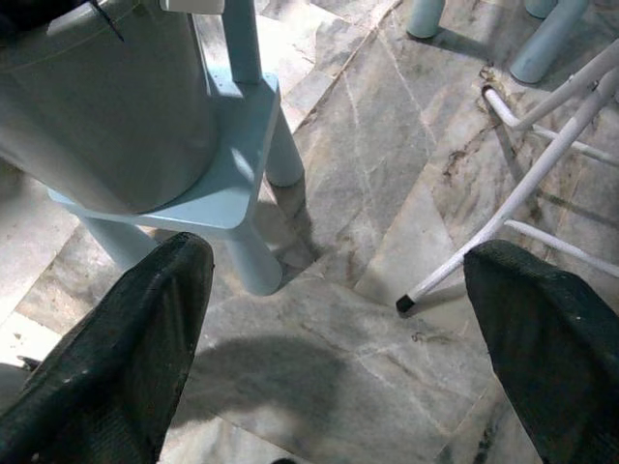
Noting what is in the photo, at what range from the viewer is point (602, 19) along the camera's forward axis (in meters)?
1.01

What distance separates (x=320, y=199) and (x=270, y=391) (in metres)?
0.40

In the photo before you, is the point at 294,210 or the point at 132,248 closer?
the point at 132,248

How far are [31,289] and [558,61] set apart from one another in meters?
1.31

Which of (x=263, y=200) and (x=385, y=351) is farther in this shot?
(x=263, y=200)

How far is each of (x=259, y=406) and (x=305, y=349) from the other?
5.05 inches

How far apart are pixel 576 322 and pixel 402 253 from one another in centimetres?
75.6

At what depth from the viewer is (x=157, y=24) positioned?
0.33 meters

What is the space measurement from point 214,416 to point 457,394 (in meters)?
0.44

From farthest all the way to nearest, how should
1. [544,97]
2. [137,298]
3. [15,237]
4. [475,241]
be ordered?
[544,97], [15,237], [475,241], [137,298]

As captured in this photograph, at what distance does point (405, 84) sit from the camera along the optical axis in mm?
953

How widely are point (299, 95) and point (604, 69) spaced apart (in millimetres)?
618

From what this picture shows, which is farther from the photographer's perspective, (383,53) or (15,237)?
(383,53)

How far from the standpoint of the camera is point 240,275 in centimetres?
72.8

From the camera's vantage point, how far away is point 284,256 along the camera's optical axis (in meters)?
0.81

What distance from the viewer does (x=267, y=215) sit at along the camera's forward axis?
0.84 m

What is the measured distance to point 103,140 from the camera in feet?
1.28

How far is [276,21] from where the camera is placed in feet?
3.41

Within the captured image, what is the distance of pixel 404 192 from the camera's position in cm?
85.2

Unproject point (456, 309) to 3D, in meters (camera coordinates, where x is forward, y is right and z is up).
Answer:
(0.759, 0.284, -0.154)

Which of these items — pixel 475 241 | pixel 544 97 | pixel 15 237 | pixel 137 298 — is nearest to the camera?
pixel 137 298

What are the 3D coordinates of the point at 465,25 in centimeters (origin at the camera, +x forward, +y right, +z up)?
(102.1, 40.9, 54.1)

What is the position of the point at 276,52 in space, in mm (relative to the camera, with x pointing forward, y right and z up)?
(999, -88, 458)
